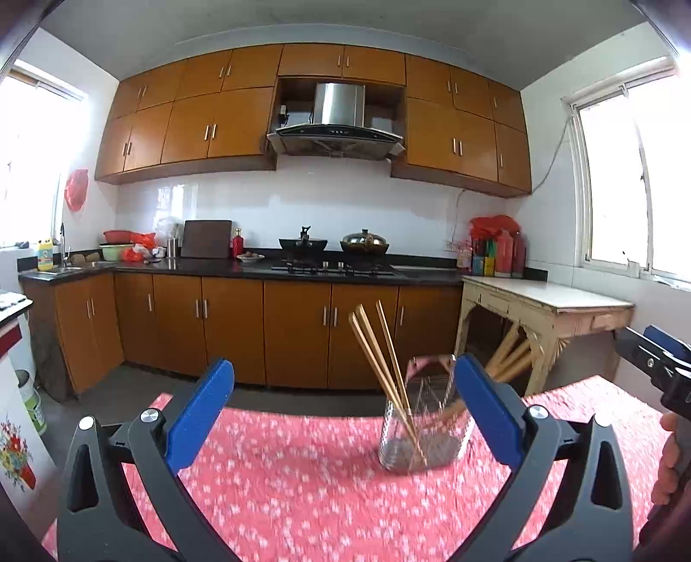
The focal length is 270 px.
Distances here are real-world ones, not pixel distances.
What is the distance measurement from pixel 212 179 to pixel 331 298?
135.9 centimetres

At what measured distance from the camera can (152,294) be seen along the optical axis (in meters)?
1.32

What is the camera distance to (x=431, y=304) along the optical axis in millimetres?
1477

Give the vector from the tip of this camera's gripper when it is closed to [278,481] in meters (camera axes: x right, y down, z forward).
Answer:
(-0.092, 0.243, 0.154)

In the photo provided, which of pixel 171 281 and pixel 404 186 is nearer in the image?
pixel 171 281

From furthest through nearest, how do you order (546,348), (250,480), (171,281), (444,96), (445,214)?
(445,214), (444,96), (171,281), (546,348), (250,480)

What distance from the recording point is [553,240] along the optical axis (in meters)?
1.45

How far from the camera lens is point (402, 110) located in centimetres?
155.6

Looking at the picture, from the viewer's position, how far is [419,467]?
1.035ft

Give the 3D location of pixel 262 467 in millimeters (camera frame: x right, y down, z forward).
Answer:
(-120, 272, 308)

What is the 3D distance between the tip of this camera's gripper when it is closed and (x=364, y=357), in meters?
1.43

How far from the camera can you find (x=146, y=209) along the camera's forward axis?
5.796 feet

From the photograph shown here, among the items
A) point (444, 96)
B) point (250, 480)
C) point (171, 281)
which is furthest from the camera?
point (444, 96)

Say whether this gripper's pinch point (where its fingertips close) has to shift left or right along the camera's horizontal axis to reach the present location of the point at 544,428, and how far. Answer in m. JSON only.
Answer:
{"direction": "right", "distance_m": 0.062}

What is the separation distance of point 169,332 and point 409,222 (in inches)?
72.77

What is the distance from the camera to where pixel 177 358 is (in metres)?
1.41

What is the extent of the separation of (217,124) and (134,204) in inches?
45.03

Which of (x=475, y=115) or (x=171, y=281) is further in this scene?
(x=475, y=115)

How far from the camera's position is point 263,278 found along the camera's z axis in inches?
54.17

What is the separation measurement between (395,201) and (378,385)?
51.67 inches

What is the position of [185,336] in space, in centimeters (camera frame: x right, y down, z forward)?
(-96.1, 33.7, 138.4)

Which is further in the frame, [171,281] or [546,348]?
[171,281]

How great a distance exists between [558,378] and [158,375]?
8.874 ft

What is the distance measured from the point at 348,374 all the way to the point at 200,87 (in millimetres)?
2205

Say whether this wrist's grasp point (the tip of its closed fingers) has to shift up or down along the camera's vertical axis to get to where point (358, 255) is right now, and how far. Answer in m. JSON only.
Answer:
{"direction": "up", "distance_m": 0.195}

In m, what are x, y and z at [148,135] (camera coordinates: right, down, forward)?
(-1.445, -1.070, 1.338)

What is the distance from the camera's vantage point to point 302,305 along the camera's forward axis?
4.643 feet
